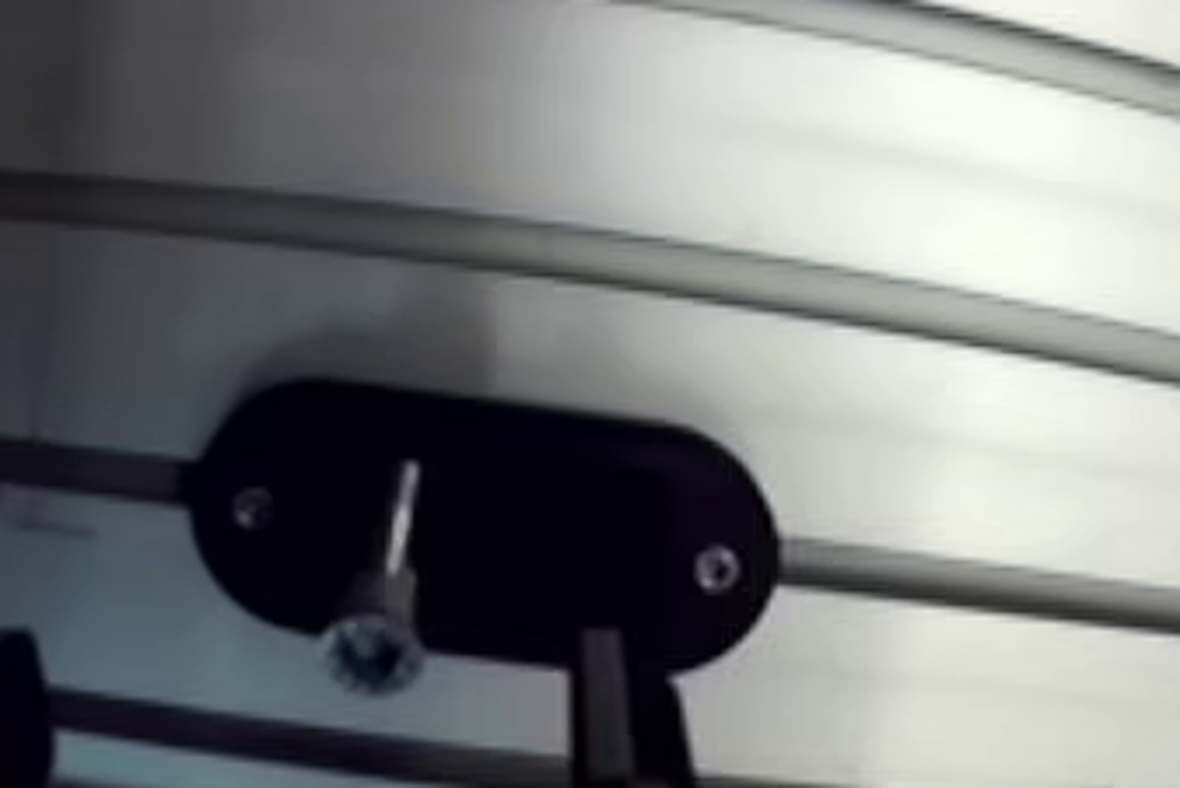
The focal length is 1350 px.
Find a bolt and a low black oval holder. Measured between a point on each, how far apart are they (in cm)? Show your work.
Bolt: pixel (719, 562), depth ≈ 23.6 cm
Low black oval holder: pixel (590, 523), depth ≈ 23.2 cm
Gap in the image plane ≈ 2.4 cm
Depth gap = 23.6 - 23.2 = 0.4 cm
Distance = sqrt(gap in the image plane^2 + depth gap^2) = sqrt(2.4^2 + 0.4^2) = 2.4 cm
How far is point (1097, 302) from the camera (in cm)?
23.0
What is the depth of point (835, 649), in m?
0.25
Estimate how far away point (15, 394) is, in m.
0.23
